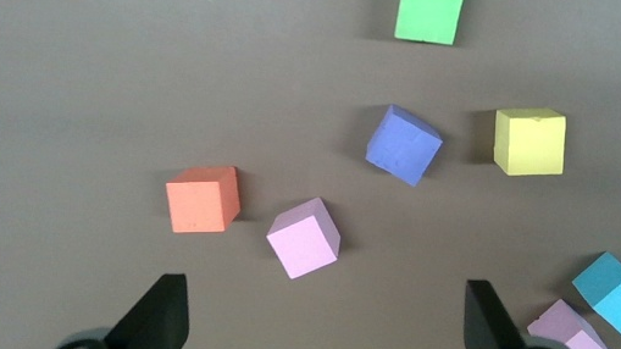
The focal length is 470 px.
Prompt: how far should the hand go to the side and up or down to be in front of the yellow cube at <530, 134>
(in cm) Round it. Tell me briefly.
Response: 19 centimetres right and 2 centimetres up, then it's aligned.

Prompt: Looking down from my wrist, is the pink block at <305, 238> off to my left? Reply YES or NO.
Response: YES

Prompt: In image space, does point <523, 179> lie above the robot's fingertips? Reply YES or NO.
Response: YES.

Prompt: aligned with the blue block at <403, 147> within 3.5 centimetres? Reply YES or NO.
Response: NO

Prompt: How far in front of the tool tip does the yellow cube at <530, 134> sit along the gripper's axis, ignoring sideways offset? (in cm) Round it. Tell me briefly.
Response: About 34 centimetres, forward only.

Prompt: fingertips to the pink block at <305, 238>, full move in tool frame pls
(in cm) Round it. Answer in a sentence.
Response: The fingertips will meet the pink block at <305, 238> after a gripper-frame move of 5 centimetres left, 10 centimetres down and 36 centimetres forward.

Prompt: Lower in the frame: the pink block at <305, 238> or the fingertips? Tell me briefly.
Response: In the frame, the fingertips appear lower than the pink block at <305, 238>.

